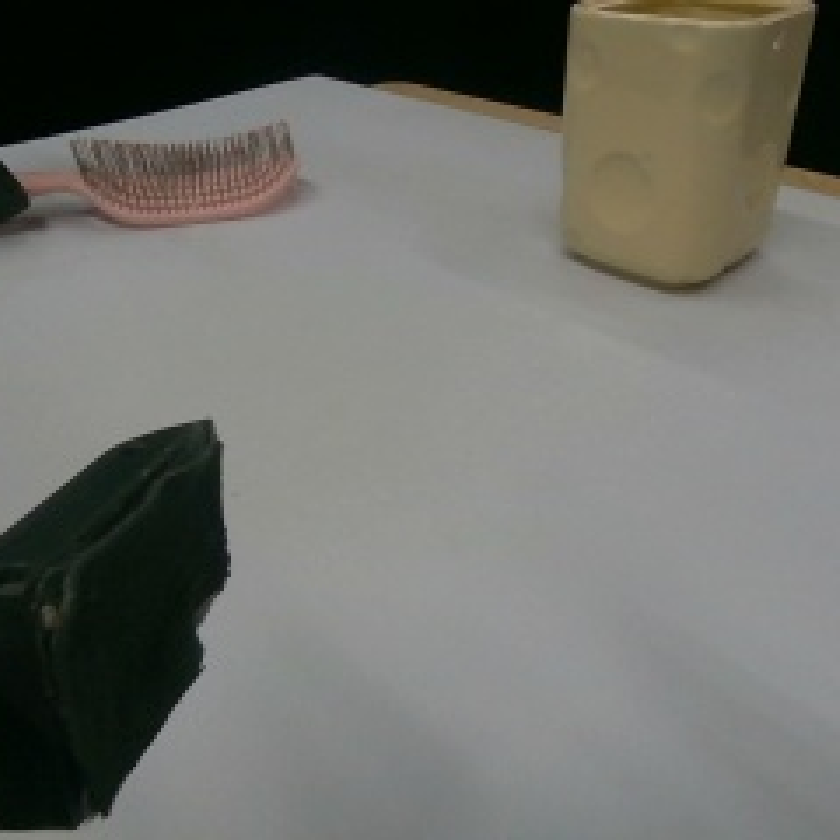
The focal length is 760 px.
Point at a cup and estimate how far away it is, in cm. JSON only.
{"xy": [684, 64], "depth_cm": 28.2}
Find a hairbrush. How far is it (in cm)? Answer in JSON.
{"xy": [155, 183], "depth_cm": 42.0}
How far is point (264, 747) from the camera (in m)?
0.168
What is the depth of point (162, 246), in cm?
39.0
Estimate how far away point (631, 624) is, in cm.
19.3
